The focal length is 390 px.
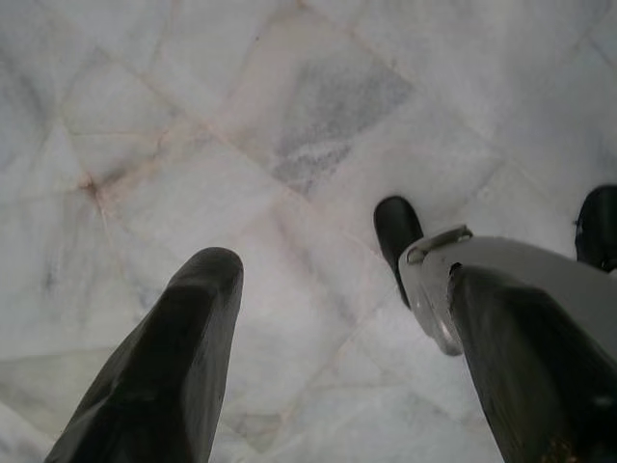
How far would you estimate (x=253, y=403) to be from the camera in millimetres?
749

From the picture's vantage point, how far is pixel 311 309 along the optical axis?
69.5cm

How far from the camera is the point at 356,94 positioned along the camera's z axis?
2.054 ft

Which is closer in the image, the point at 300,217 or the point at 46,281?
the point at 300,217

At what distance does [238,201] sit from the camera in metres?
0.684

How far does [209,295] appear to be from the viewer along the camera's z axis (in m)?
0.073

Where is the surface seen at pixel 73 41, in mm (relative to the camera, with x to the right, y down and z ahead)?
(-421, -336, 685)

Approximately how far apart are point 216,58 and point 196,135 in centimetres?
13.2

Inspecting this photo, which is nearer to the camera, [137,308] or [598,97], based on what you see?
[598,97]

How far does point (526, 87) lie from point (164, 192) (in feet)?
2.036

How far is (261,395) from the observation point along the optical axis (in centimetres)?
74.3

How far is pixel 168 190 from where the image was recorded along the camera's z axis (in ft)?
2.307

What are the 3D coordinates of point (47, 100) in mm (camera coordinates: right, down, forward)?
(-485, -241, 711)

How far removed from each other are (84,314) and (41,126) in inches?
14.55

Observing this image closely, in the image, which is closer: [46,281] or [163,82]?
[163,82]

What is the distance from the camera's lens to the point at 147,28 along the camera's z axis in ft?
2.164

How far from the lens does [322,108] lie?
0.637m

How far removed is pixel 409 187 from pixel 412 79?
0.168 m

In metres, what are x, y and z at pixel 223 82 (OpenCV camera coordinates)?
(-0.150, -0.251, 0.654)

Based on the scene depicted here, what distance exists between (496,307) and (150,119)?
2.358 ft

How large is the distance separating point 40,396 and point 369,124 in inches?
35.19
